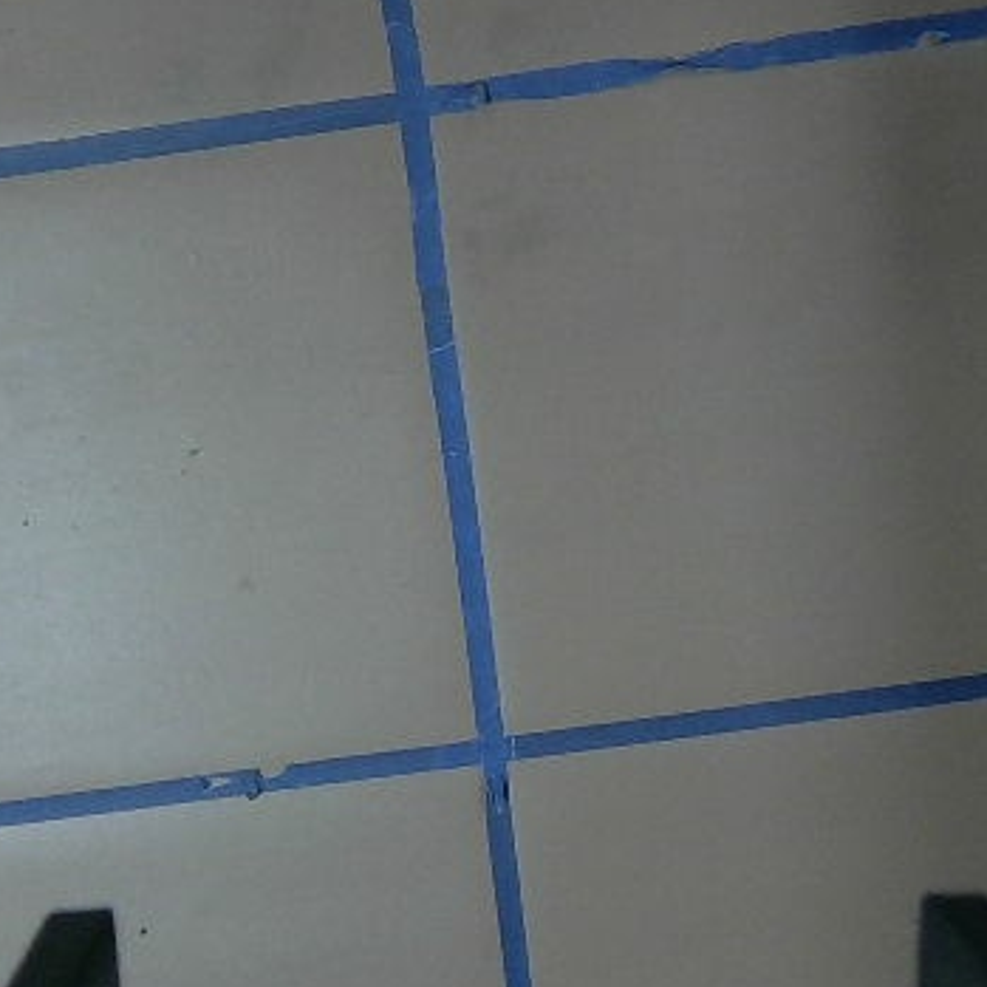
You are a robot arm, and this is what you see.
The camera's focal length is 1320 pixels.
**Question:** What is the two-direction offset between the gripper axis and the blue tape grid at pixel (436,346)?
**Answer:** Left by 0.004 m; up by 0.063 m.

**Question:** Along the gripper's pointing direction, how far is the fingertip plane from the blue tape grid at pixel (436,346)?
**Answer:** 0.317 m.

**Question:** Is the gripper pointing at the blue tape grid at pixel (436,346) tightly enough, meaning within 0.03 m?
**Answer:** No.

